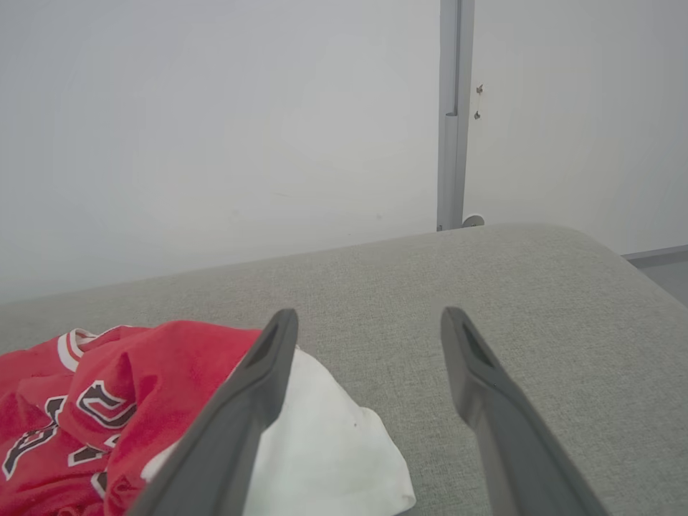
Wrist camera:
The distance from the camera to the point at column 282, row 115 is 506 mm.
Checking the point at column 187, row 286 against the point at column 340, row 74, the one with less depth is the point at column 187, row 286.
Measured from the camera, the point at column 321, row 288 is 367 mm away.
Comparing the point at column 480, row 208 with the point at column 21, row 411, the object at greater depth is the point at column 480, row 208.
